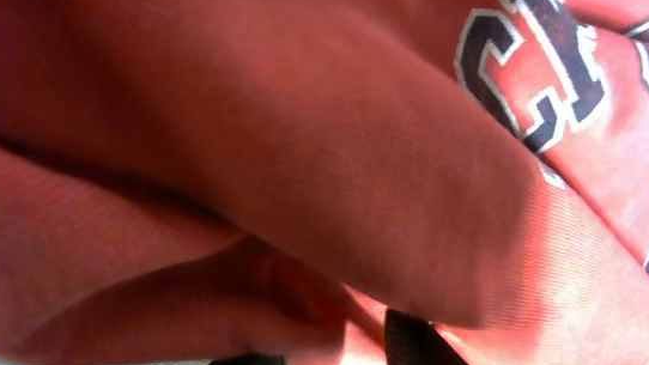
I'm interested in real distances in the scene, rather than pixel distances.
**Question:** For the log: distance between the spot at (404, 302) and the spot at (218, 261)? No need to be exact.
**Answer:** 2 in

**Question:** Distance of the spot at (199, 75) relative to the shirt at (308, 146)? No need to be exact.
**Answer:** 1 in

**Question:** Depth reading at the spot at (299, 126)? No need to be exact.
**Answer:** 3 in

